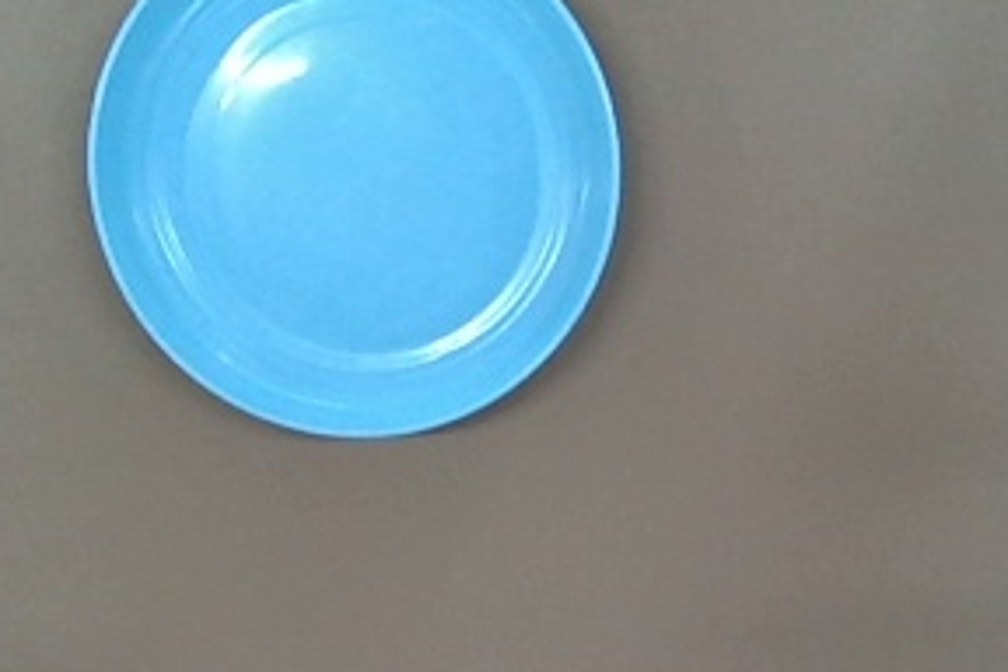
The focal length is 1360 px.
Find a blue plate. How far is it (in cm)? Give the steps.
Location: (355, 162)
Endpoints: (92, 166), (617, 166)
Size in pixels = 617 - 92 = 525 px
Real size ≈ 19.8 cm
Depth = focal length × real size / size in pixels = 1360 × 19.8 / 525 = 51.3 cm
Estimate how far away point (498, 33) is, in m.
0.50
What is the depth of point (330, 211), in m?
0.52
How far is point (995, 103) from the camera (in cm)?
51.5
